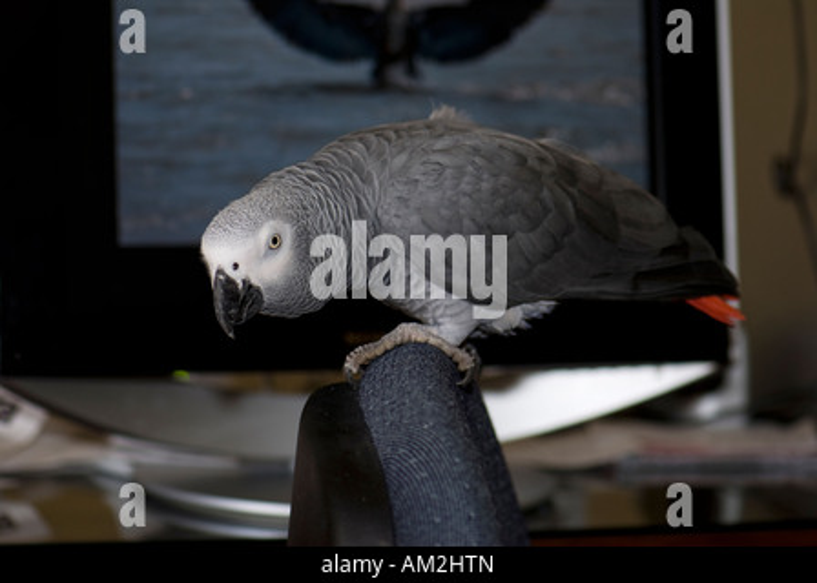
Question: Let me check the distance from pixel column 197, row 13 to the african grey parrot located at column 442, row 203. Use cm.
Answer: 34.9

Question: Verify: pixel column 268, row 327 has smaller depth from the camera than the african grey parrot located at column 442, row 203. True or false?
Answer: false

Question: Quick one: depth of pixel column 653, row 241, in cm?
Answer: 70.4

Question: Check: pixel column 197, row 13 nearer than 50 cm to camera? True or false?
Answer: false

